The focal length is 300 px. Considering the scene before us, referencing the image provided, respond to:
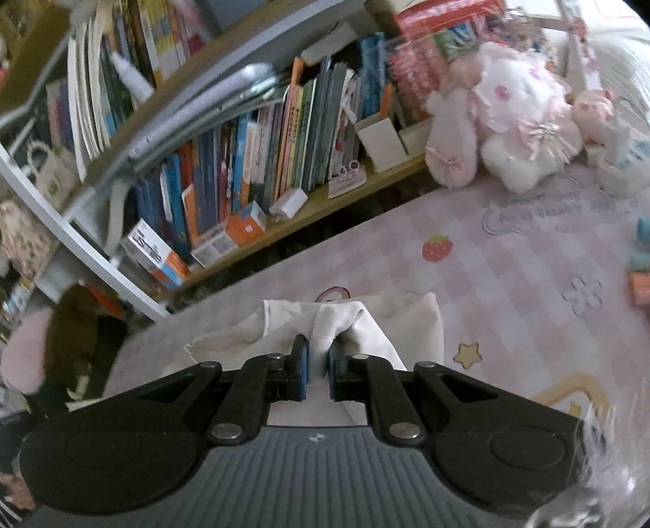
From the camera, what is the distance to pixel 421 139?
0.392m

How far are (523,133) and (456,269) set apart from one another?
18.4 centimetres

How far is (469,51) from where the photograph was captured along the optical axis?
10.58 inches

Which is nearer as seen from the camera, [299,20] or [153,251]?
[299,20]

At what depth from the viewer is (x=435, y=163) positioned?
36.8 cm

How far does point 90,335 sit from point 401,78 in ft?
2.682

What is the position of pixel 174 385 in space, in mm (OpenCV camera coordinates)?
(-39, 32, 74)

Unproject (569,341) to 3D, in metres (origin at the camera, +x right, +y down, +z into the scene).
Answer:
(0.212, 0.059, 0.181)

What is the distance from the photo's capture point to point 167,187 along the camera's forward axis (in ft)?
1.636

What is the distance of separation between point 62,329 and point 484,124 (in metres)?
0.887

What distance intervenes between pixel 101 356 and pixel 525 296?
0.845m

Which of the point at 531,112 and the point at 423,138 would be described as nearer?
the point at 531,112

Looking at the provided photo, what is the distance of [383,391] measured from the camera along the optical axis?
71mm

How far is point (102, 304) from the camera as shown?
2.029ft

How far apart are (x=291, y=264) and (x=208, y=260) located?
0.572 feet

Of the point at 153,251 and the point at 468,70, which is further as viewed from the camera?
the point at 153,251

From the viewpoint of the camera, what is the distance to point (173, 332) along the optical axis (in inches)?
21.50

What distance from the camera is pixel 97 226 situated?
0.556 m

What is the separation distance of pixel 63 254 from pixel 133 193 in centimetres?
54.9

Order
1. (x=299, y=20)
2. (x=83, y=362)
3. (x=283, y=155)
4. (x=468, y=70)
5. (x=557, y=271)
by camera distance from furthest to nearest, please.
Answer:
1. (x=83, y=362)
2. (x=283, y=155)
3. (x=299, y=20)
4. (x=468, y=70)
5. (x=557, y=271)

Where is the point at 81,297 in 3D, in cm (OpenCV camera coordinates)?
(-55.6, 6.4, 56.8)

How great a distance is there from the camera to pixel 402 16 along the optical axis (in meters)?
0.310

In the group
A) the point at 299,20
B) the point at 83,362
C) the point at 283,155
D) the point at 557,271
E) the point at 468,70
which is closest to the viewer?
the point at 557,271
